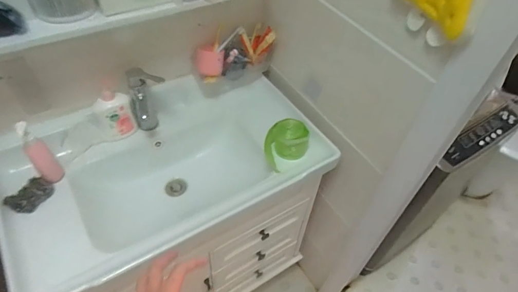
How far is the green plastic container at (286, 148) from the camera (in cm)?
94.3
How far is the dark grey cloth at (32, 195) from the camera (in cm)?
83.4
